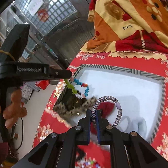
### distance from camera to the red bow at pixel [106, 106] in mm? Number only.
206

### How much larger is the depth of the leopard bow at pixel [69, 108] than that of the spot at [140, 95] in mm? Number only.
55

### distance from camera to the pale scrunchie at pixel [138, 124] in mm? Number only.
118

